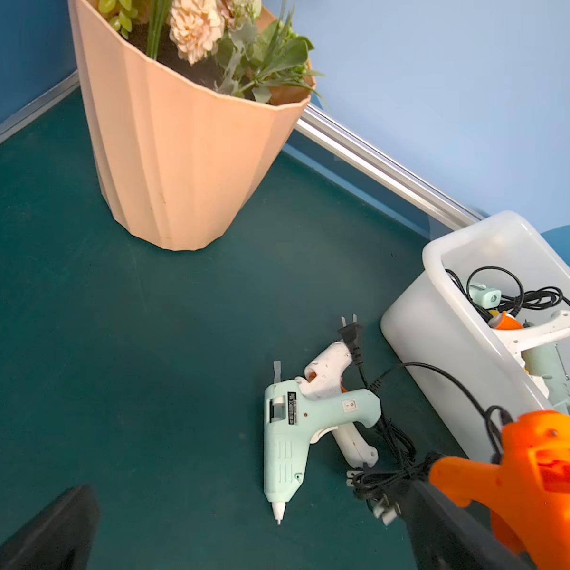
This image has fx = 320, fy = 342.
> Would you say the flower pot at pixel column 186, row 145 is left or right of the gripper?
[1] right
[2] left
[2] left
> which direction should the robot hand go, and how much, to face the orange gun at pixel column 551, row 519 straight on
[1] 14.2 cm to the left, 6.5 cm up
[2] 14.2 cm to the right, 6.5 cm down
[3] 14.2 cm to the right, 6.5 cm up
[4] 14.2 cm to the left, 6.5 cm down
[2] 14.2 cm to the right, 6.5 cm down
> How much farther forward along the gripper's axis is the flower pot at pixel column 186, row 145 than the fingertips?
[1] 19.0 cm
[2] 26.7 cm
[1] 19.0 cm
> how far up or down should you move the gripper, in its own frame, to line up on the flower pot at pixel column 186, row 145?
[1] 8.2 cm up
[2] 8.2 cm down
[1] 8.2 cm up
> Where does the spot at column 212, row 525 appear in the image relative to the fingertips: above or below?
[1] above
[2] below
[2] below
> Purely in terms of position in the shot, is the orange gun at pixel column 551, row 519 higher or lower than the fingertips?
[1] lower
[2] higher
[1] lower
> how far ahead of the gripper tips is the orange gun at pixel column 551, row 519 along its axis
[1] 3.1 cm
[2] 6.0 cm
[1] 3.1 cm
